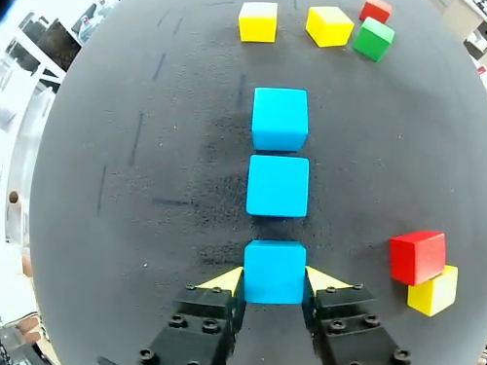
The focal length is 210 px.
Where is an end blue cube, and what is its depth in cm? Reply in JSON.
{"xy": [275, 272], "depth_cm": 9.5}
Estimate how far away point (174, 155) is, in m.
0.133
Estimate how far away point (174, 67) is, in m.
0.145
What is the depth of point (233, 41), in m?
0.150
